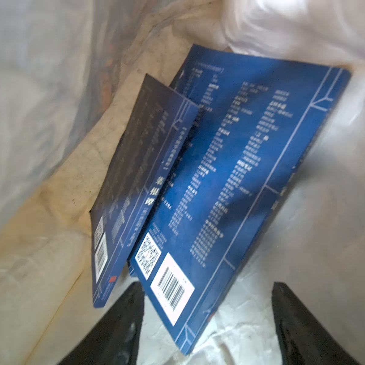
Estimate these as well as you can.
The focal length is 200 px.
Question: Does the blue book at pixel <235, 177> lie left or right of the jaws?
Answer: Right

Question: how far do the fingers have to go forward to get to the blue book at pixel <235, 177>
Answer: About 7.0 cm

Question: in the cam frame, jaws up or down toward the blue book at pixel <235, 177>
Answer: Up

